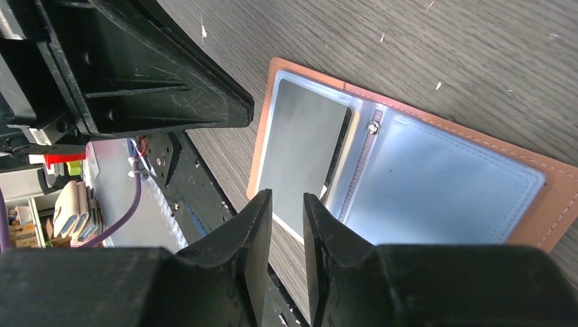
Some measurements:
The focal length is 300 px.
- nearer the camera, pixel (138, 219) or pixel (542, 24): pixel (542, 24)
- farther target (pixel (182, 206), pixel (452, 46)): pixel (182, 206)
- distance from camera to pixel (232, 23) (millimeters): 213
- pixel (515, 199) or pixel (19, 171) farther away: pixel (19, 171)
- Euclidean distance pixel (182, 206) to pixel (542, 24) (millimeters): 317
